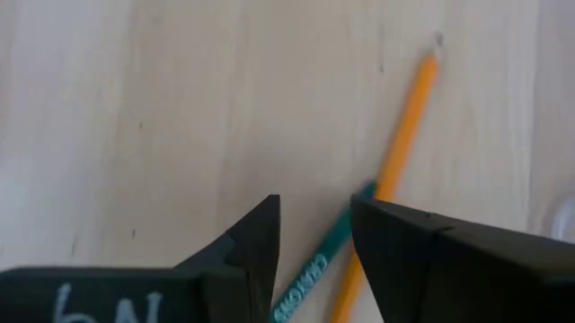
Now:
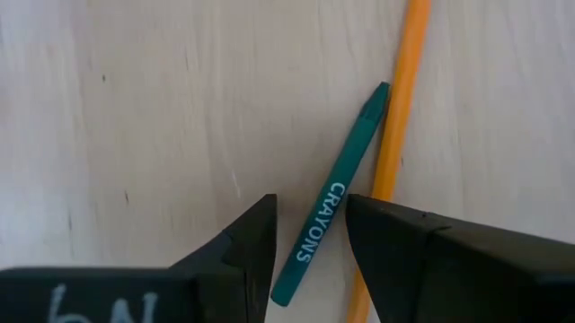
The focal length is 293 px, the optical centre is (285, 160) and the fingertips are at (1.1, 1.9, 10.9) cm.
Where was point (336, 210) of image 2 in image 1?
[316, 282]
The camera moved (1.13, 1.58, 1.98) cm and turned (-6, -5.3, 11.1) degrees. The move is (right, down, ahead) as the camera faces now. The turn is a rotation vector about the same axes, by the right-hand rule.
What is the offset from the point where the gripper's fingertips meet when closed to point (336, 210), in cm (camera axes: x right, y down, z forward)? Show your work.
Same point in image 1: (316, 282)
Lens distortion: small
Without the rotation = (316, 282) rotated by (6, 5.3, -11.1) degrees = (362, 239)
Shift in y = 239 - 210 = 29 px
Pixels from centre = 239 - 160 = 79 px
Depth = (focal length * move down - pixels from centre * move ahead) / shift = (293 * 1.58 - 79 * 1.98) / 29 = (462.94 - 156.42) / 29 = 306.52 / 29 = 10.6 cm
Right of the camera = (x - centre x) * depth / focal length = (336 - 285) * 10.6 / 293 = 1.8 cm
Down from the camera = (y - centre y) * depth / focal length = (210 - 160) * 10.6 / 293 = 1.8 cm
Offset = (right, down, depth) - fingertips = (1.8, 1.8, 10.6) - (1.1, 1.9, 10.9) = (0.7, -0.1, -0.3) cm
Between the fingers? yes
